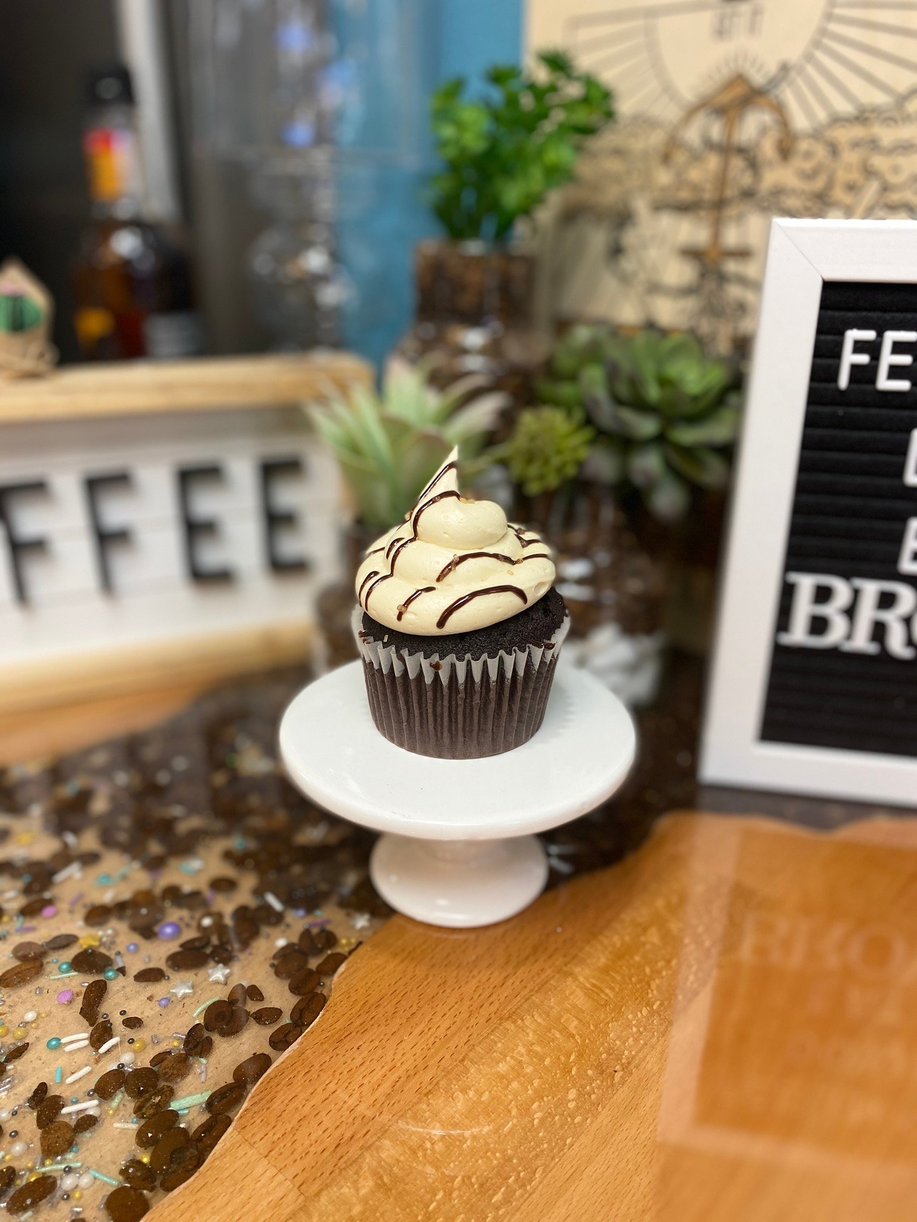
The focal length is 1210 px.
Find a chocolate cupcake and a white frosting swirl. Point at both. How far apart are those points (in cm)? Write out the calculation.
Chocolate cupcake: pixel (459, 627), depth ≈ 40.1 cm
White frosting swirl: pixel (451, 565), depth ≈ 40.1 cm
Offset in the image plane ≈ 2.1 cm
Depth offset = 40.1 - 40.1 = 0.0 cm
Distance = sqrt(offset in the image plane^2 + depth offset^2) = sqrt(2.1^2 + 0.0^2) = 2.1 cm
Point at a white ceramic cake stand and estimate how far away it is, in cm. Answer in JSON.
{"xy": [456, 799], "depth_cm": 40.8}
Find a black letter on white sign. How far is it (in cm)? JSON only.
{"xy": [98, 524], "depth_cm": 59.3}
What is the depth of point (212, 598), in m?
0.633
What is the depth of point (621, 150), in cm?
60.9
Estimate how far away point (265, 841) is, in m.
0.495
